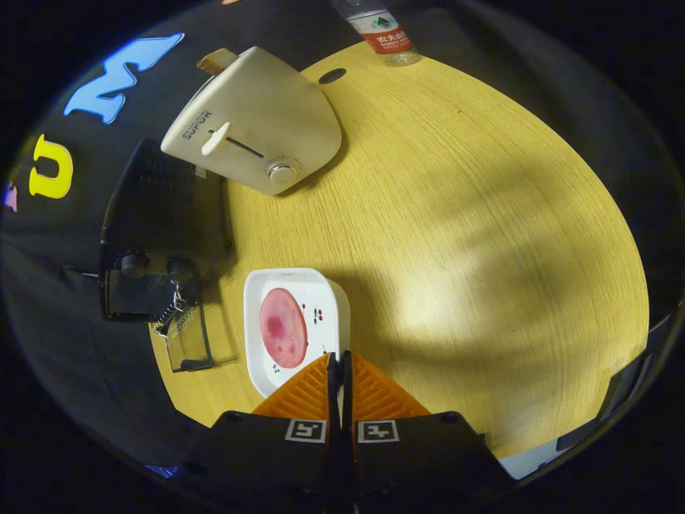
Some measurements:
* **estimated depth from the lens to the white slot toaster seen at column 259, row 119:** 17 cm.
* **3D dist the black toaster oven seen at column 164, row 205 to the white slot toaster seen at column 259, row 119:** 18 cm.
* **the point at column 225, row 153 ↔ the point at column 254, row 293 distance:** 17 cm.
